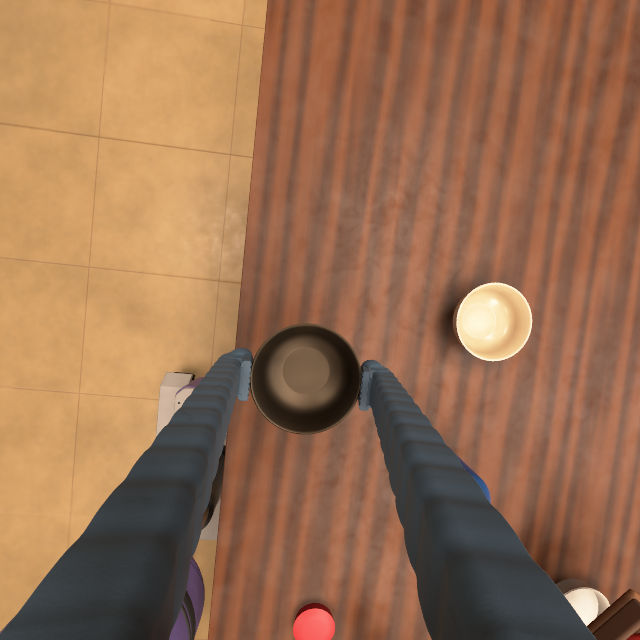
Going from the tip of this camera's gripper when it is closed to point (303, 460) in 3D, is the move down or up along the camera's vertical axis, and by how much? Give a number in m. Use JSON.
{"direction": "down", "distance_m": 0.153}

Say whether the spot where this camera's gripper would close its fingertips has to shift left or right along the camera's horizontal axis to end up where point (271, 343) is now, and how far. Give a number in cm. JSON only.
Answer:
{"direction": "left", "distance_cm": 3.4}

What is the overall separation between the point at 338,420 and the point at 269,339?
10.5 cm

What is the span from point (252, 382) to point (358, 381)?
0.341 feet

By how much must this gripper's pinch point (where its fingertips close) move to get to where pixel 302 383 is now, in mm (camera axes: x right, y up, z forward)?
(-5, -10, 17)

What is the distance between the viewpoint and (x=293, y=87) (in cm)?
40.6

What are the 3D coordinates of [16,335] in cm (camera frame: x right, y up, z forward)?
(-129.8, -6.6, 120.0)

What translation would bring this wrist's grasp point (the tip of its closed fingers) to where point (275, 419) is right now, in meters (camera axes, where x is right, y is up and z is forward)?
(-0.029, -0.038, -0.018)

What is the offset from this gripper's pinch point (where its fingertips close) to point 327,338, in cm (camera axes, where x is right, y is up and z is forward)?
(2.3, 4.1, 0.4)

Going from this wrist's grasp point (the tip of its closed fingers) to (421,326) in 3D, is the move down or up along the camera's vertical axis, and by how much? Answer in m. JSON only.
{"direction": "up", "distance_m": 0.051}

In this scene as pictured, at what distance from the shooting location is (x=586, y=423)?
17.78 inches

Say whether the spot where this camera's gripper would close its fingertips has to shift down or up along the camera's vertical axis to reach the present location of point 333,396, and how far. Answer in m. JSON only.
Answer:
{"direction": "down", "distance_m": 0.023}

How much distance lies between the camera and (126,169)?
1201 millimetres

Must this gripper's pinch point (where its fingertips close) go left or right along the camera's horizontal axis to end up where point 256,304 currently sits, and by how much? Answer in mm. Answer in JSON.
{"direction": "left", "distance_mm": 79}

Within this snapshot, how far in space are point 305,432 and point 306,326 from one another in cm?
10.4

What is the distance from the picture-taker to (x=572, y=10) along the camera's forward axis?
16.76 inches

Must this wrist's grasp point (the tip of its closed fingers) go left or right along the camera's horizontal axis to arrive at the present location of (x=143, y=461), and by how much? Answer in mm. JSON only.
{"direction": "left", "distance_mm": 42}

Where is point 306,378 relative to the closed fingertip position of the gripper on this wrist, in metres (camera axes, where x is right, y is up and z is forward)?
(0.000, -0.005, 0.017)

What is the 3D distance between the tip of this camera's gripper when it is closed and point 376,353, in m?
0.166

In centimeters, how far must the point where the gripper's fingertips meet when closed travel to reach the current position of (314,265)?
18.6
